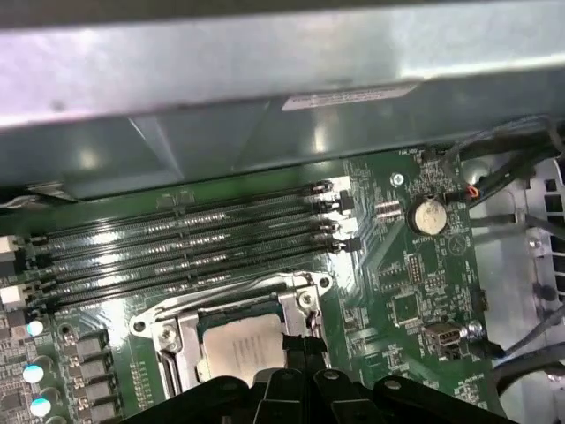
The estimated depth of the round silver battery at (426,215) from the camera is 19.6 centimeters.
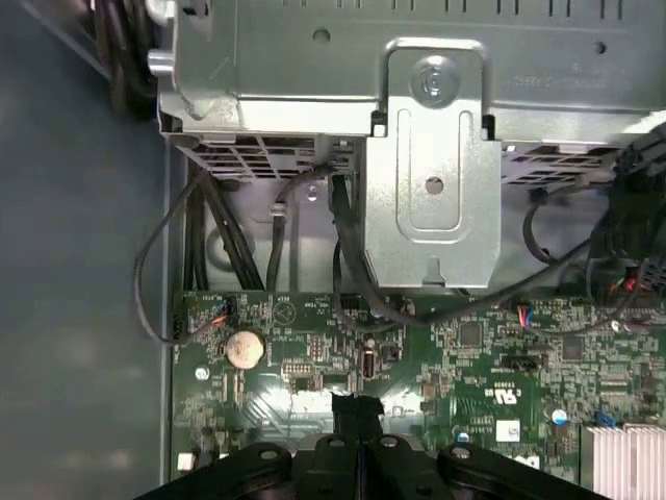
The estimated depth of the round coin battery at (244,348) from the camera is 22.1 centimeters.
